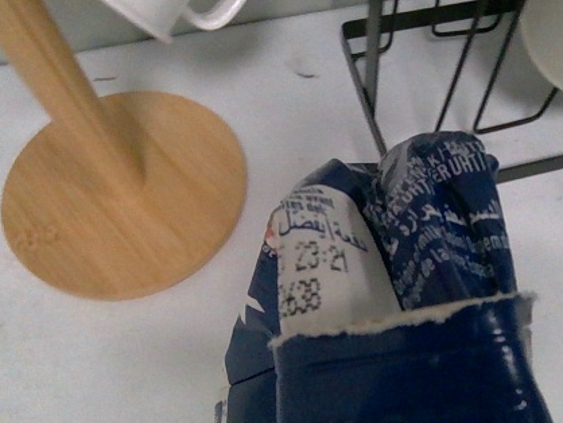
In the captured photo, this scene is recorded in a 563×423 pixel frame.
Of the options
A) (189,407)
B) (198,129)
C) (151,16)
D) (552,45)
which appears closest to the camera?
(151,16)

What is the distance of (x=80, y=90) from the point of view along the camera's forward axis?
22.3cm

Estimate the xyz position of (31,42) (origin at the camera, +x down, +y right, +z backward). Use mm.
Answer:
(-57, -85, -197)

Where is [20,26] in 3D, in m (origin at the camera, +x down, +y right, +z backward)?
(-0.061, -0.085, -0.192)

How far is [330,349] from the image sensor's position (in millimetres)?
55

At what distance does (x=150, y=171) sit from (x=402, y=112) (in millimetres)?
145

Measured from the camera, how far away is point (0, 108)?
33.9cm

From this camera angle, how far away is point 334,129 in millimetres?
312

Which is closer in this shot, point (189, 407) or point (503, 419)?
point (503, 419)

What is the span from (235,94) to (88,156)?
0.350ft

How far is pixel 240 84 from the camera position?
33.4cm

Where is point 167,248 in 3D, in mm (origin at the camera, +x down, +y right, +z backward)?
(18, -55, -270)

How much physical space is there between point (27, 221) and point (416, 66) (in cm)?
23.4

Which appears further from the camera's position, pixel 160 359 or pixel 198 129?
pixel 198 129

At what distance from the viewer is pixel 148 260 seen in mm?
267

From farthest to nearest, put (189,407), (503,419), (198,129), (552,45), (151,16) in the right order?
(198,129) > (189,407) > (552,45) > (151,16) > (503,419)

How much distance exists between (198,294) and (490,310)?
0.228 metres

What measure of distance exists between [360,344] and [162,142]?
0.858 feet

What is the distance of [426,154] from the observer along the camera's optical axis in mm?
65

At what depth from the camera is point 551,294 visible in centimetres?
25.2

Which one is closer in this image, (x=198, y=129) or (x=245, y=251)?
(x=245, y=251)

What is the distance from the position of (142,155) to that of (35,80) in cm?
8.9

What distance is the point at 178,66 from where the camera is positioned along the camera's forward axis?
0.344 meters
